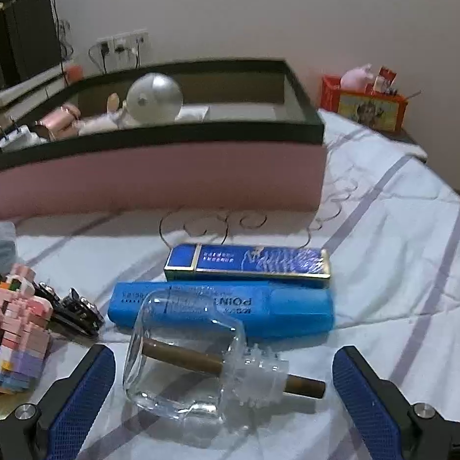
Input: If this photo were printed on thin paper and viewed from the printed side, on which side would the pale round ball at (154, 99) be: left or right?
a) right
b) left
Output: b) left
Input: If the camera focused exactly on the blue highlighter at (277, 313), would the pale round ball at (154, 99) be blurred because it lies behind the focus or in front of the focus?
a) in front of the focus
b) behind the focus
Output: b) behind the focus
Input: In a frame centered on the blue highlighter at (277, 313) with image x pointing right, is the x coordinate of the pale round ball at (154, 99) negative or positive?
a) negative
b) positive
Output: a) negative
